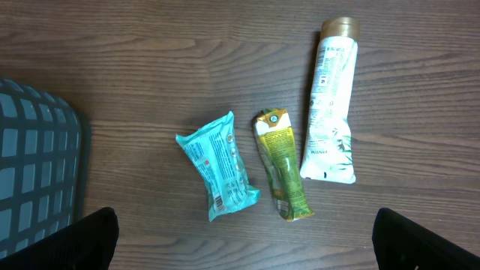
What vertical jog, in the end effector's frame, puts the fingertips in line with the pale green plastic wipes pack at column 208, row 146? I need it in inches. down by 3.1
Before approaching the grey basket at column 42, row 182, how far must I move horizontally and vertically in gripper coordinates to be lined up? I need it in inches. left by 8.0, down by 3.1
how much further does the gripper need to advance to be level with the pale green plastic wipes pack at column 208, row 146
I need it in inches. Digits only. 8.1
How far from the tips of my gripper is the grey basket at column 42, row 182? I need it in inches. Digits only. 10.0
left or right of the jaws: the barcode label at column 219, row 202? left
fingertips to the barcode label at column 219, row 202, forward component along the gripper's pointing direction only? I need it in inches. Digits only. 7.0
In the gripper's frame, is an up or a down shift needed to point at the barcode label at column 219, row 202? down
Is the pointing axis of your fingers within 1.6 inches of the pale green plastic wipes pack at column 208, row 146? No.
